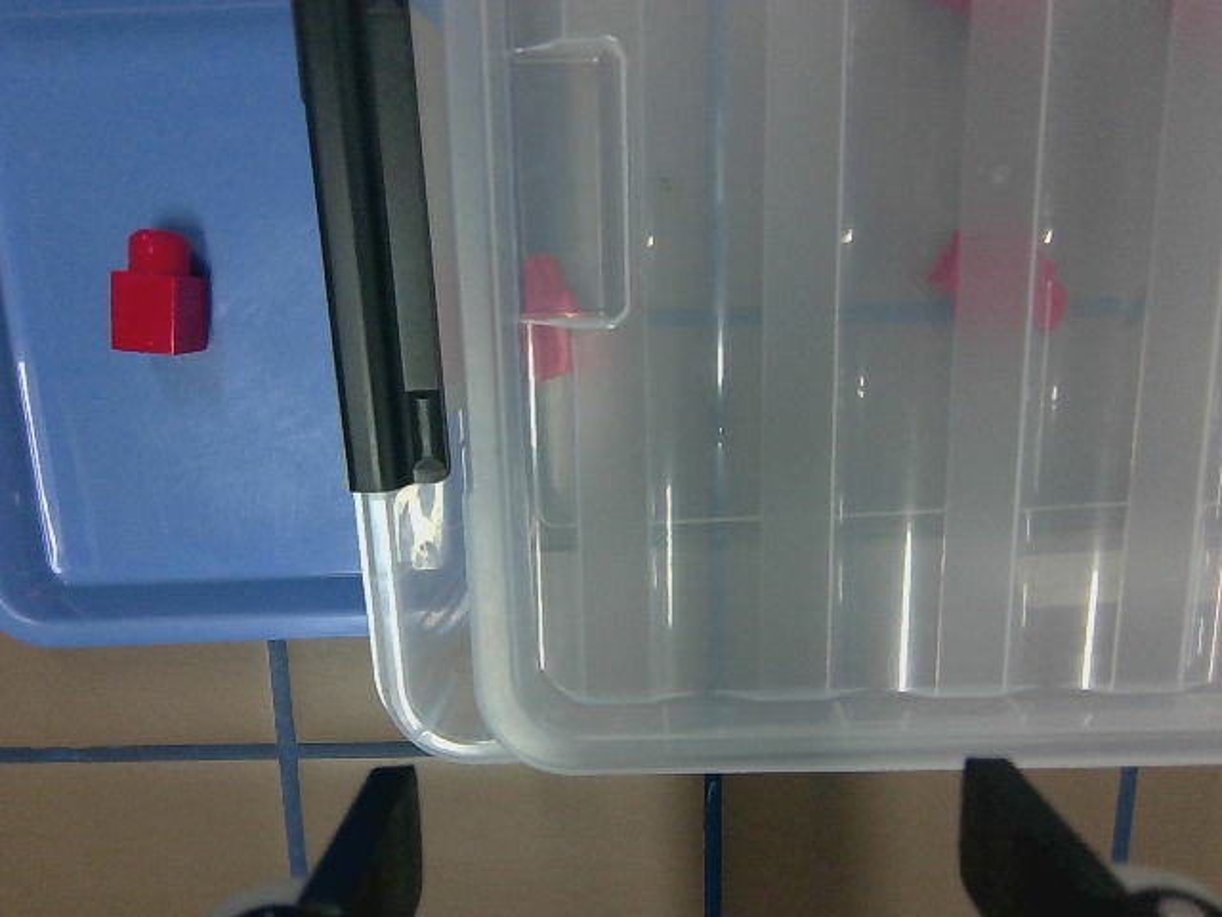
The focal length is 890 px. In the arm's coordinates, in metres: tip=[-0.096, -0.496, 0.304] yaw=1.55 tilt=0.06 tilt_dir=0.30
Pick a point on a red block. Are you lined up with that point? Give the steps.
Red block: pixel (159, 300)
Going straight down, the gripper lands at: (633, 475)
Gap right in the image ≈ -0.221 m
Gap up in the image ≈ 0.093 m
Image right, in the arm's axes = (cos(yaw), sin(yaw)) = (cos(1.55), sin(1.55)) = (0.021, 1.000)
Image up, in the arm's axes = (-sin(yaw), cos(yaw)) = (-1.000, 0.021)
Move = gap right * image right + gap up * image up = -0.221 * (0.021, 1.000) + 0.093 * (-1.000, 0.021) = (-0.098, -0.219) m
Target = tip + move = (-0.096, -0.496) + (-0.098, -0.219) = (-0.194, -0.715) m
Distance to move = sqrt((-0.098)^2 + (-0.219)^2) = 0.240 m
Lined up (within 0.02 m)? 0.240 >= 0.02, so no
